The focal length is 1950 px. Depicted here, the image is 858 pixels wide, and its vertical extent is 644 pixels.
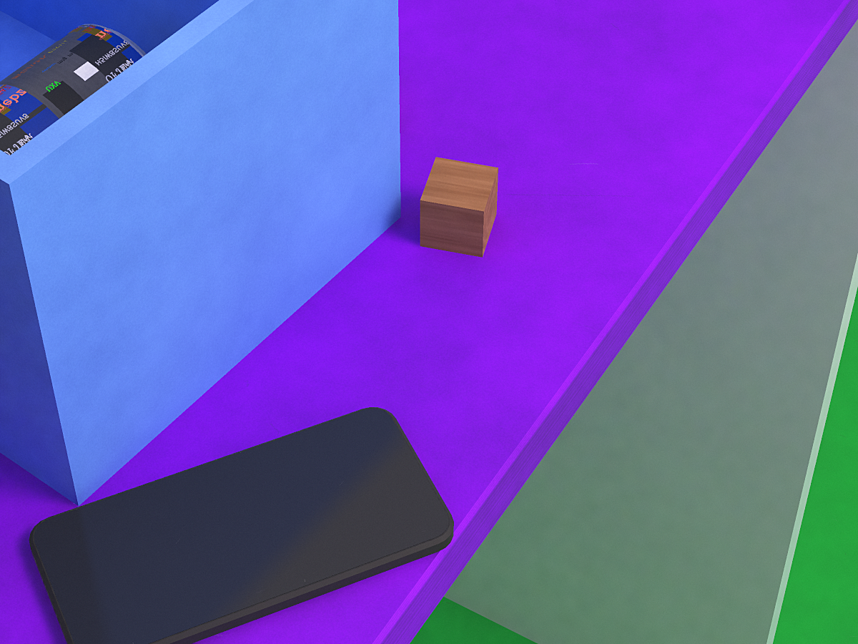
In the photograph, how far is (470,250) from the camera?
2.753ft

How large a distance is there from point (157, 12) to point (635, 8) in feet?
0.788

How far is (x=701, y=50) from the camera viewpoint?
3.065 ft

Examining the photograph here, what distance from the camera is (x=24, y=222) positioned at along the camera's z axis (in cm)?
64.1

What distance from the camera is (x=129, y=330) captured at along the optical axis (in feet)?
2.368

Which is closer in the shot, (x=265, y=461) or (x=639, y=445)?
(x=265, y=461)

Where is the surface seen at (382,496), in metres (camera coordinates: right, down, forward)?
(-0.018, 0.066, 0.744)

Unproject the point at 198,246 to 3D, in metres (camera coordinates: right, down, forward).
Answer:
(-0.087, -0.028, 0.734)

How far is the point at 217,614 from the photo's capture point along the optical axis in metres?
0.708

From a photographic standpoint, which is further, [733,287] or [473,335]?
[733,287]

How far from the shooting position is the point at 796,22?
0.948m

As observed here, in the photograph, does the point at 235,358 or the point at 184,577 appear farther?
the point at 235,358

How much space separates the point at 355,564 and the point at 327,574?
0.011 meters

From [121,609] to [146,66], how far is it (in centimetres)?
19.7

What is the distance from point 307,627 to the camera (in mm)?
713

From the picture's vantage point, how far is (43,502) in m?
0.752

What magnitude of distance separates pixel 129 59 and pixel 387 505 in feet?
0.753
